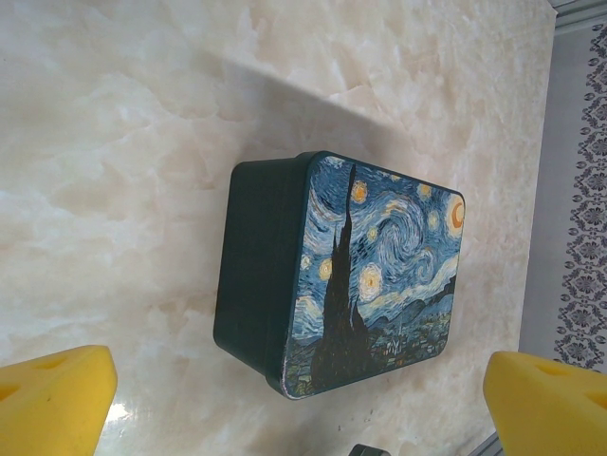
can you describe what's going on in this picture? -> a dark green box with a starry night style painting on its lid sits on a shiny cream marbled surface. yellow gripper fingers show at the lower left and right, and a small dark object pokes in at the bottom edge. there's a grey strip with a dark ornate pattern along the right side.
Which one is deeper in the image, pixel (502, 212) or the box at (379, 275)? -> pixel (502, 212)
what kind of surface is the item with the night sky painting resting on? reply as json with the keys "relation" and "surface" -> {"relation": "on", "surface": "shiny cream marbled surface"}
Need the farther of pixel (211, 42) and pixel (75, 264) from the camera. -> pixel (211, 42)
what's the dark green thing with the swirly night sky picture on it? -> a box with a lid
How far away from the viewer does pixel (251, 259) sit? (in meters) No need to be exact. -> 0.21
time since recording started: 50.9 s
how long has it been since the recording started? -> 50.9 s
